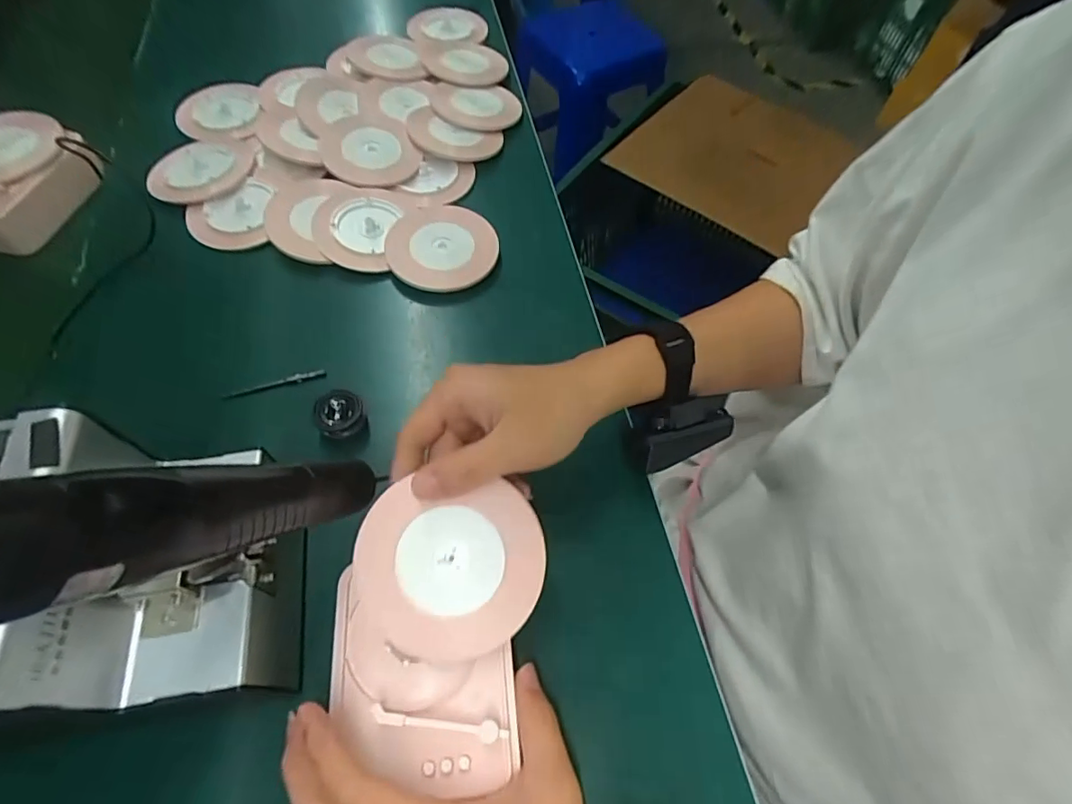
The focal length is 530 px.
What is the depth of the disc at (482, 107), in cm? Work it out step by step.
Edge pixels: (430, 103), (522, 109)
Physical size: about 10.6 cm
Size in pixels = sqrt((522 - 430)^2 + (109 - 103)^2) = 92 px
Depth = focal length * physical size / size in pixels = 530 * 10.6 / 92 = 61.1 cm
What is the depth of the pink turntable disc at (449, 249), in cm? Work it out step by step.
Edge pixels: (384, 249), (499, 249)
Physical size: about 10.7 cm
Size in pixels = 499 - 384 = 115 px
Depth = focal length * physical size / size in pixels = 530 * 10.7 / 115 = 49.3 cm
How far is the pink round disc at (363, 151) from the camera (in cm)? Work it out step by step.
Edge pixels: (320, 155), (422, 155)
Physical size: about 10.5 cm
Size in pixels = 422 - 320 = 102 px
Depth = focal length * physical size / size in pixels = 530 * 10.5 / 102 = 54.6 cm
